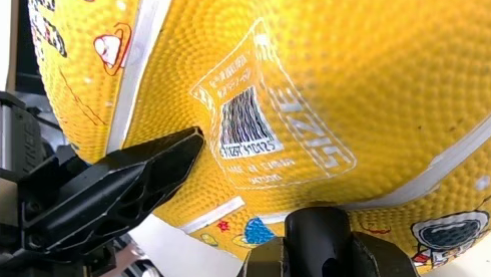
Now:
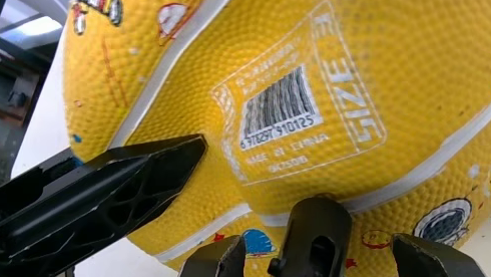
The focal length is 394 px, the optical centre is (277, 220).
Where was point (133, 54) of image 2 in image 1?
[89, 83]
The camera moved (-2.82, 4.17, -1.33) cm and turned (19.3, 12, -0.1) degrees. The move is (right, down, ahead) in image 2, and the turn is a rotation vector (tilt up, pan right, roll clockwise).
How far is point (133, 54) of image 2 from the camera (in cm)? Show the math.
In image 1: (89, 83)
Lens distortion: small
Corrected for the turn = (89, 83) rotated by (-19.3, -12, 0.1) degrees = (-9, 213)
Disparity in y = 213 - 54 = 159 px
Pixels from centre = 213 - 220 = -7 px
Depth = (focal length * move down - pixels from centre * move ahead) / disparity = (394 * 4.17 - (-7) * (-1.33)) / 159 = (1642.98 - 9.31) / 159 = 1633.67 / 159 = 10.3 cm
